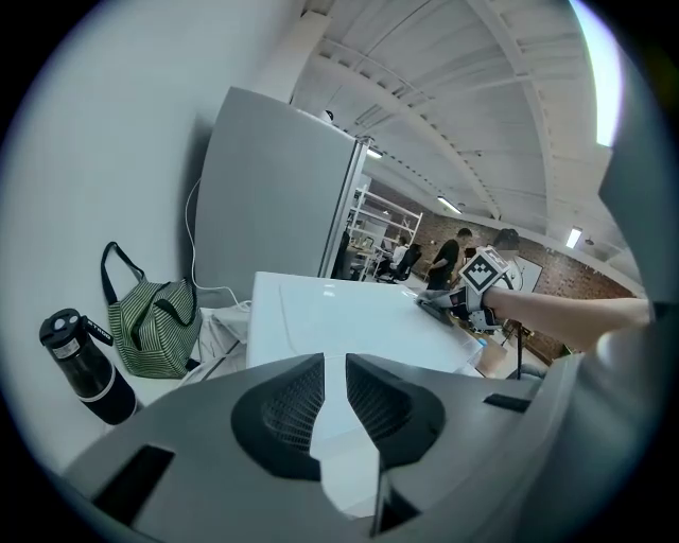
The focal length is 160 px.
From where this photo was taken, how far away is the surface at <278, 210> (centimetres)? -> 53.6 centimetres.
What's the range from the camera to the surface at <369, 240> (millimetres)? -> 3718 millimetres.
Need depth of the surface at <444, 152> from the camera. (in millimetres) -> 2042 millimetres.
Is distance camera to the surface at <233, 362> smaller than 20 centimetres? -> Nope.
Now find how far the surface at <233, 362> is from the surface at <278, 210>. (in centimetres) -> 48.6 centimetres.
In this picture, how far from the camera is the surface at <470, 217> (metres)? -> 3.465 metres.
